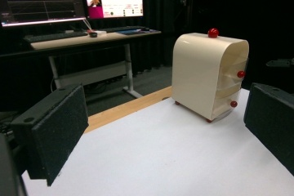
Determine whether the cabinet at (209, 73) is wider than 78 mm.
yes
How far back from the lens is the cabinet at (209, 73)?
approximately 424 mm
